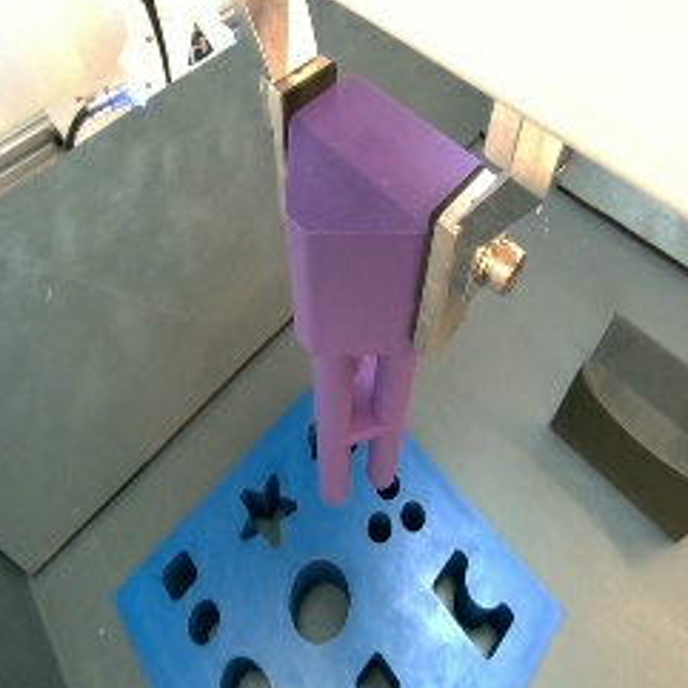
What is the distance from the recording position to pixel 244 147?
442mm

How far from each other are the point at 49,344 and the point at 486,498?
376 millimetres

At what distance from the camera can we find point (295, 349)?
464 millimetres

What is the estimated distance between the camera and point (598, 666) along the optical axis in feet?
1.07

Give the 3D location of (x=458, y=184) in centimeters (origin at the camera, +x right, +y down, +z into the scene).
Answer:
(3.2, -3.4, 12.7)

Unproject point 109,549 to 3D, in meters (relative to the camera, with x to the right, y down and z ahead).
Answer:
(-0.201, 0.132, 0.375)

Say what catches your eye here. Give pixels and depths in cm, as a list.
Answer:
- blue board [226, 558]: 32.1 cm

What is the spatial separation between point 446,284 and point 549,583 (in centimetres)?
30.4

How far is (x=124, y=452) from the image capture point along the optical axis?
0.40 meters

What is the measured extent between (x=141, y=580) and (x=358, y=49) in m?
0.44

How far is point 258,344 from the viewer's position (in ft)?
1.51

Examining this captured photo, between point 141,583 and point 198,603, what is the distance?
0.04 meters

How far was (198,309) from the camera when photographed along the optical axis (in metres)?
0.43

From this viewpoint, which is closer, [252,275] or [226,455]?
[226,455]

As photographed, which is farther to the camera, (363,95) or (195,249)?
(195,249)

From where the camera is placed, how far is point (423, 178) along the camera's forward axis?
0.422 feet

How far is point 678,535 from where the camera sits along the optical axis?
0.36 metres

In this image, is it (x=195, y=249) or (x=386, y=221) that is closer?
(x=386, y=221)
